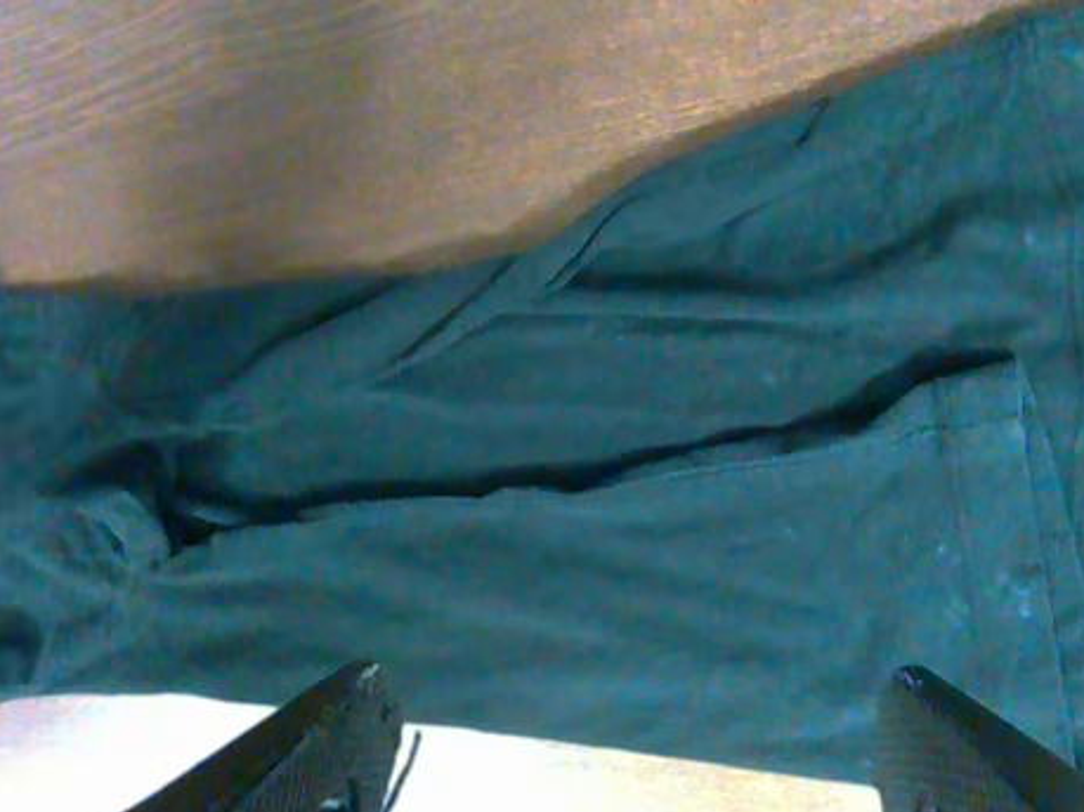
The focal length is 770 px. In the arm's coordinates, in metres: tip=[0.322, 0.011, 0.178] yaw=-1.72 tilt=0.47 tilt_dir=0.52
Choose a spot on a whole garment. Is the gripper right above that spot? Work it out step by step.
Whole garment: pixel (596, 475)
Going straight down, the gripper lands at: (795, 489)
Error right in the image ~ -0.076 m
Error up in the image ~ 0.002 m
Image right, in the arm's axes = (cos(yaw), sin(yaw)) = (cos(-1.72), sin(-1.72)) = (-0.149, -0.989)
Image up, in the arm's axes = (-sin(yaw), cos(yaw)) = (0.989, -0.149)
Move = error right * image right + error up * image up = -0.076 * (-0.149, -0.989) + 0.002 * (0.989, -0.149) = (0.013, 0.075) m
Target = tip + move = (0.322, 0.011) + (0.013, 0.075) = (0.335, 0.086) m
Distance to move = sqrt(0.013**2 + 0.075**2) = 0.076 m
Lined up (within 0.02 m)? 0.076 >= 0.02, so no
